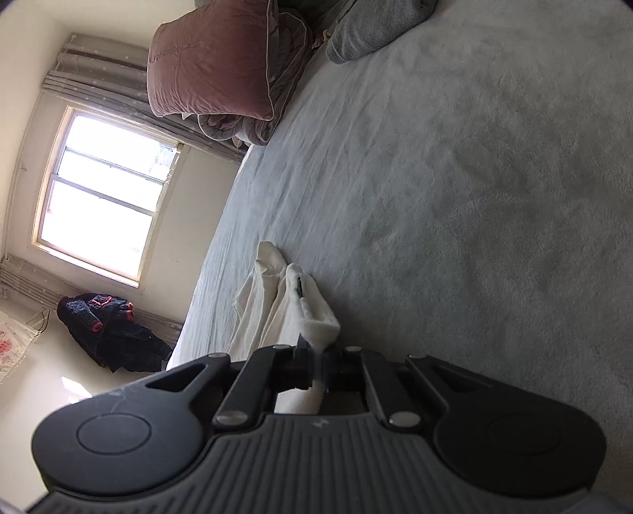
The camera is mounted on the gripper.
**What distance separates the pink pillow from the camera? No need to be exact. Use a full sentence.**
Relative to the camera, the pink pillow sits at a depth of 58 centimetres.

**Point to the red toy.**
I don't see the red toy anywhere in the frame.

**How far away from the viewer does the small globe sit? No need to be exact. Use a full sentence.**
I can't see the small globe here.

